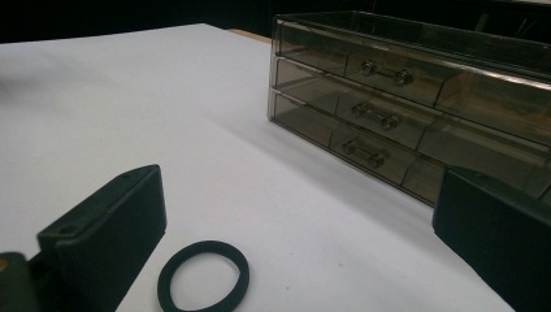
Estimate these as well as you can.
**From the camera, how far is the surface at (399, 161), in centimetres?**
21.5 cm

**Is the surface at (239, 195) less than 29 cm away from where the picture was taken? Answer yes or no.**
yes

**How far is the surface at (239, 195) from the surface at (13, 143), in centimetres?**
20.8 cm

